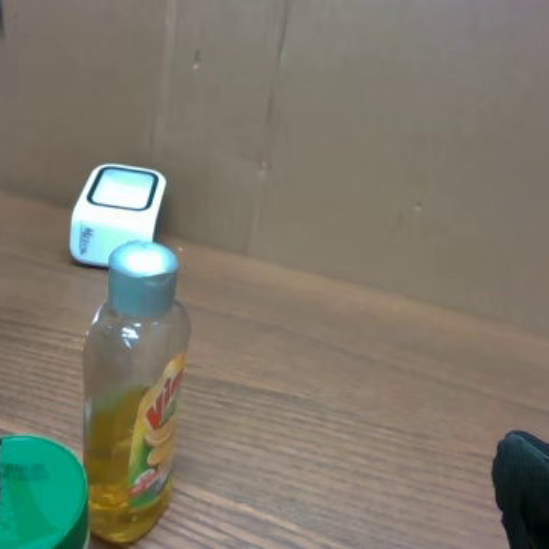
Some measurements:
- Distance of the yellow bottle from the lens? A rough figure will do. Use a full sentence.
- The photo places the yellow bottle at a depth of 9 inches.
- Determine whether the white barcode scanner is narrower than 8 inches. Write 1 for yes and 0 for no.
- 1
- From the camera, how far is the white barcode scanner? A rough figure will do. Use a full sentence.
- The z-distance from the camera to the white barcode scanner is 22 inches.
